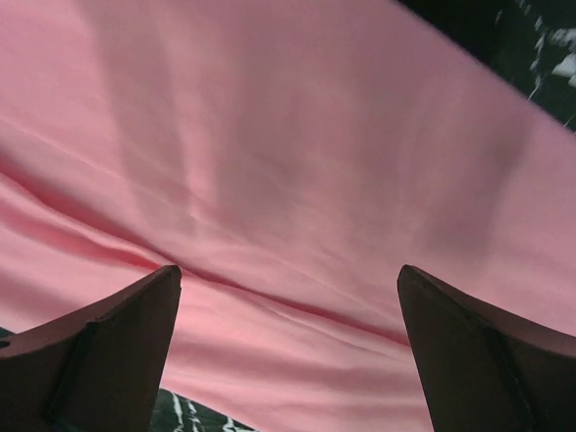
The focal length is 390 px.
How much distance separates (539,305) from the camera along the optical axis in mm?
170

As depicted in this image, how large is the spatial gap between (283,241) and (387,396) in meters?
0.115

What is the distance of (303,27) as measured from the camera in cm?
12.3

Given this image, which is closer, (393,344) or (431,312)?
(431,312)

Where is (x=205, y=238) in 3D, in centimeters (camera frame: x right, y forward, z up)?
(-3.6, 16.8, -1.0)

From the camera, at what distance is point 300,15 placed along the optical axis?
0.399 ft

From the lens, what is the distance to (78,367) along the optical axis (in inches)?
3.12

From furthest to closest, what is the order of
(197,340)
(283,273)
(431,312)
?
(197,340)
(283,273)
(431,312)

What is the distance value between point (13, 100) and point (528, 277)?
21.9 cm

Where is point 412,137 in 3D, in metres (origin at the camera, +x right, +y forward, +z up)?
(0.045, 0.138, 0.028)

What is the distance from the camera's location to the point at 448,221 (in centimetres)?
15.3

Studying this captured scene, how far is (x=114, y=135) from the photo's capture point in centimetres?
14.7

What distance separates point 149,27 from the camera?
127 millimetres

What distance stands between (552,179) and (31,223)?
0.216 metres

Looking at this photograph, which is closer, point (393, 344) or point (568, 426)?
point (568, 426)

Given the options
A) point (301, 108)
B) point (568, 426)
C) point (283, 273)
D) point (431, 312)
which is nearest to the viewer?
point (568, 426)

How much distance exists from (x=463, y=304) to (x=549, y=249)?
8.2cm

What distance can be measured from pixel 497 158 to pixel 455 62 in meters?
0.039

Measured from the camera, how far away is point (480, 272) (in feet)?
0.537

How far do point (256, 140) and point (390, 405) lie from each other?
16.8 cm

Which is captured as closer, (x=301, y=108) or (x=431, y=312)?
(x=431, y=312)

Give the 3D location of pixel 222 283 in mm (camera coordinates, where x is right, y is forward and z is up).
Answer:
(-31, 180, -32)

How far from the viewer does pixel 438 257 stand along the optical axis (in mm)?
162
